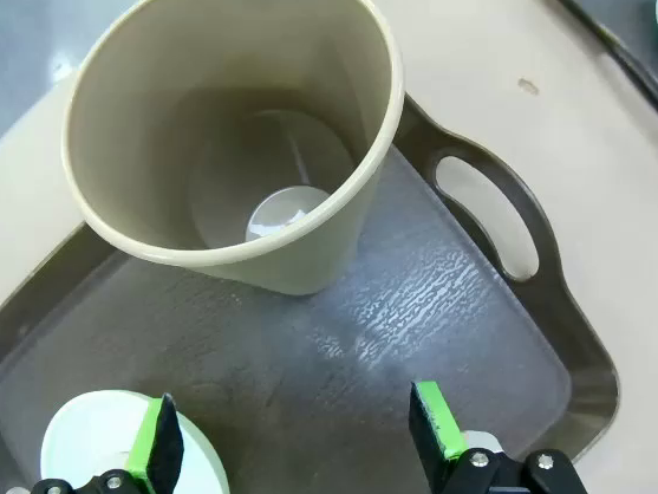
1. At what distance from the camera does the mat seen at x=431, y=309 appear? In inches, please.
I'd estimate 9.3 in.
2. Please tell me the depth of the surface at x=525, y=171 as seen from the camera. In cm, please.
Its depth is about 25.5 cm.
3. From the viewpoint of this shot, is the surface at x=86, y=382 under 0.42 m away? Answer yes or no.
Yes
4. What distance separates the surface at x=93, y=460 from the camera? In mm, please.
Depth: 193 mm.
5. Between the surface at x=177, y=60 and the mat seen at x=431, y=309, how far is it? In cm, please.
My estimate is 18.2 cm.
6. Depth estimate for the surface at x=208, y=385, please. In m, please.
The depth is 0.235 m.
